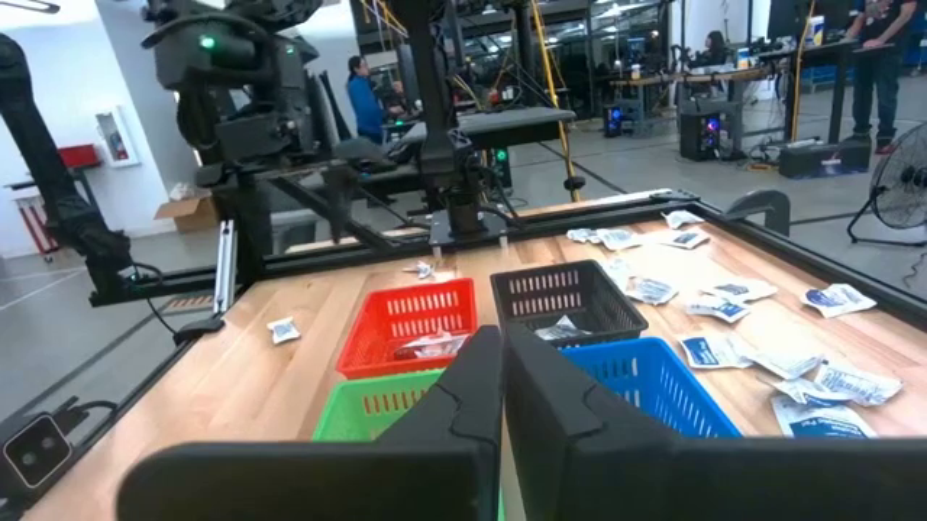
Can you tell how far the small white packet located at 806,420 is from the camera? ~312 millimetres
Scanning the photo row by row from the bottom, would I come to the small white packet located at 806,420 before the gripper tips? yes
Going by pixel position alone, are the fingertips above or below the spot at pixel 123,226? below
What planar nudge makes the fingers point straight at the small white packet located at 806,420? 220 millimetres to the right / 153 millimetres down
